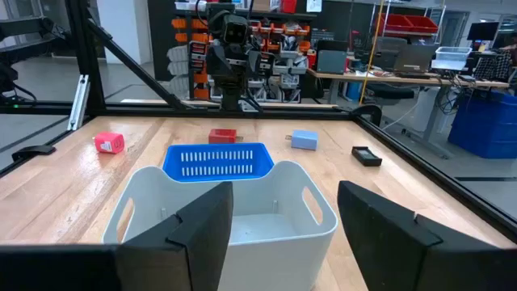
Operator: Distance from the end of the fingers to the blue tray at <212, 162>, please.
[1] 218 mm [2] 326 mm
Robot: 2
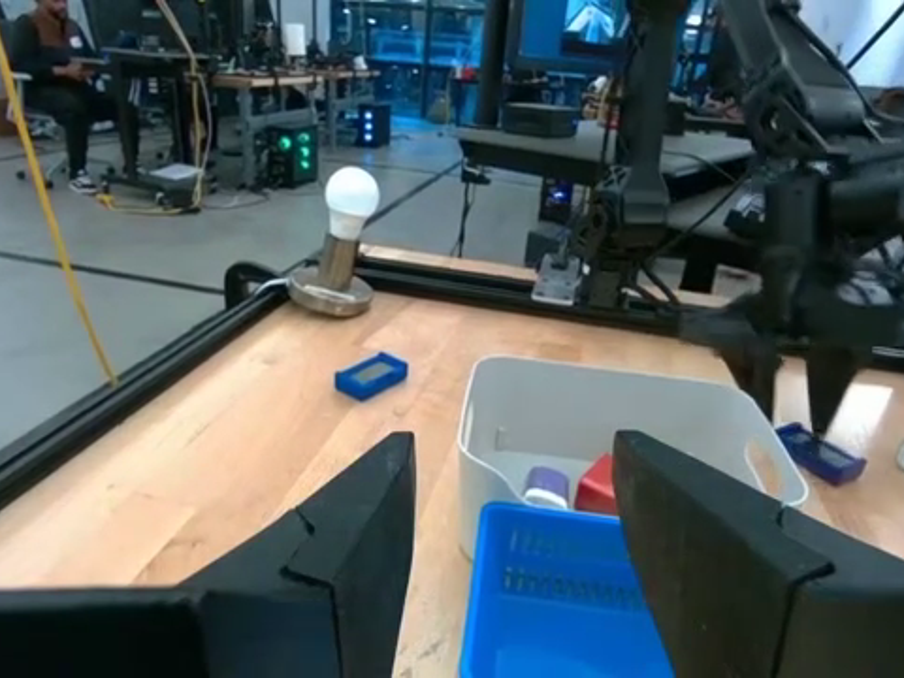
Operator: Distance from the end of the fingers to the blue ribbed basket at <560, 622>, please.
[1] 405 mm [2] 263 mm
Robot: 2
